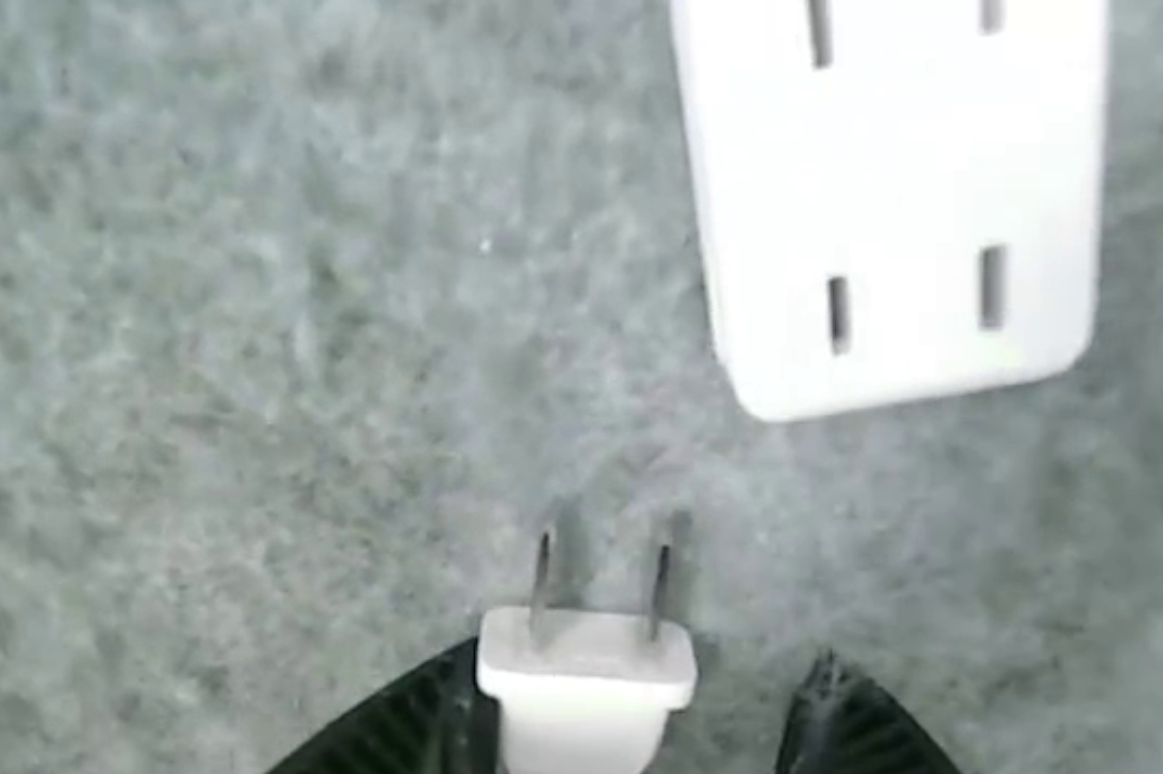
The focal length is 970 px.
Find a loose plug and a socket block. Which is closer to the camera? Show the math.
Loose plug: at (586, 669), depth ≈ 10.7 cm
Socket block: at (900, 193), depth ≈ 7.6 cm
Comparison: 7.6 < 10.7
Answer: socket block
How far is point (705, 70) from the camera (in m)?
0.074
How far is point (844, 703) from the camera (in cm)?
11.6
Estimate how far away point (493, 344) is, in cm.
10.2
